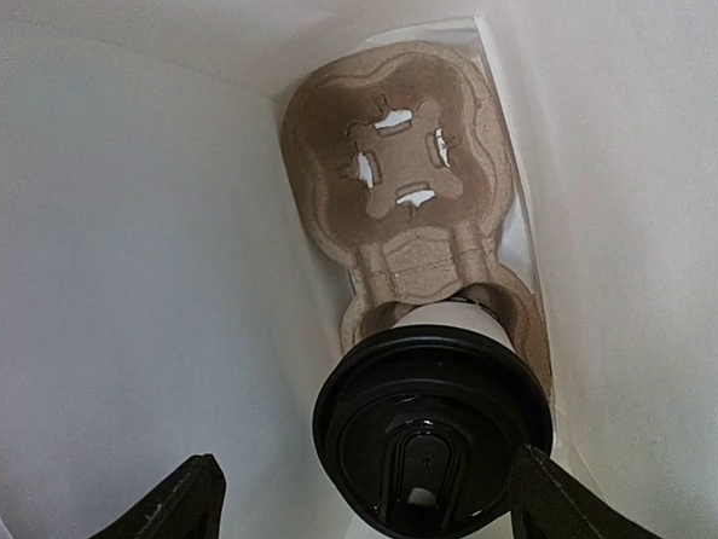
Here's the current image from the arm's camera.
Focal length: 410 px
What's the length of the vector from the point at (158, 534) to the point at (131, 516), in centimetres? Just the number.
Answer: 0.6
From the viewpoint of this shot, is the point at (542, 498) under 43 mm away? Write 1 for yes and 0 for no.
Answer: 0
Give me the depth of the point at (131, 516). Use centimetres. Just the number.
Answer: 6.1
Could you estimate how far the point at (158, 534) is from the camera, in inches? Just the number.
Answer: 2.4
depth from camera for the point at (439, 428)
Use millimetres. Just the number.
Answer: 138
